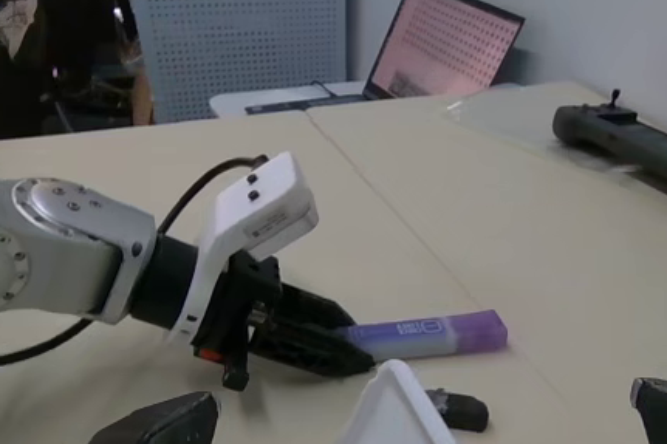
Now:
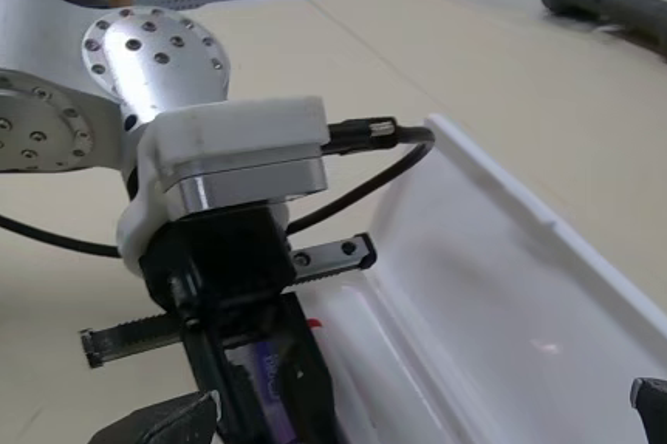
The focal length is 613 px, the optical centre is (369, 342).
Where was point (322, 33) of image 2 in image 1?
[317, 157]
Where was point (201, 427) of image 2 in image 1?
on the gripper
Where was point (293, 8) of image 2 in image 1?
[289, 125]
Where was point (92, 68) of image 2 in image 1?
moved
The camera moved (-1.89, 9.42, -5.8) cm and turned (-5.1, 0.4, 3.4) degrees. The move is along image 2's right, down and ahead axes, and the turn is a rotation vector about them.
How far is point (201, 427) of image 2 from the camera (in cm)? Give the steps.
Match in image 1: it moves with the camera, so can't triangulate
Estimated depth ≈ 9.3 cm
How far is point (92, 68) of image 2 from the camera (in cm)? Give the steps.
Match in image 1: it moved, so can't triangulate
Estimated depth ≈ 22.5 cm
